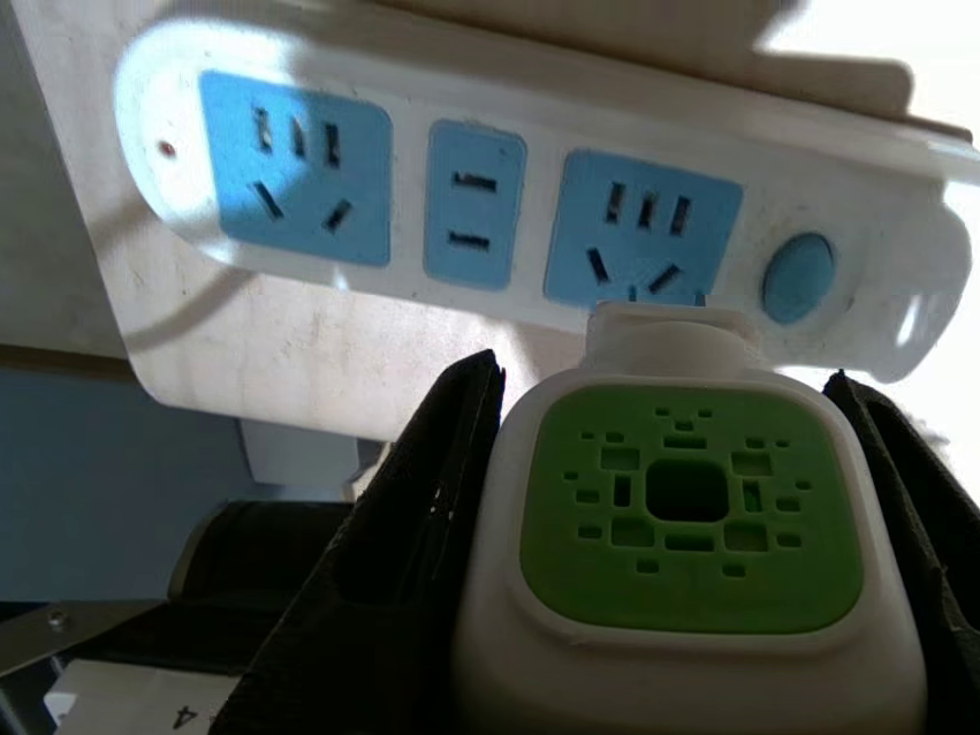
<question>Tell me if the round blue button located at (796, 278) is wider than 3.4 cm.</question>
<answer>Nope.</answer>
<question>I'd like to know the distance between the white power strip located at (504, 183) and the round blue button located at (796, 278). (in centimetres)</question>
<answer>7.0 cm.</answer>
